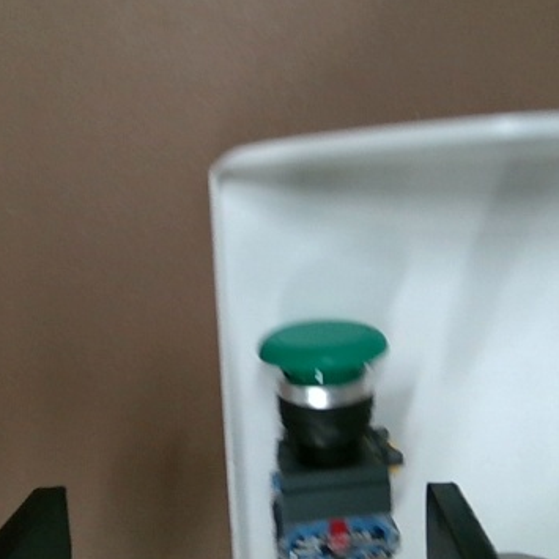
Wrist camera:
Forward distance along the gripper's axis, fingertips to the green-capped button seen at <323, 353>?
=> 62 millimetres
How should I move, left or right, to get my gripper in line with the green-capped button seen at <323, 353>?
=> right
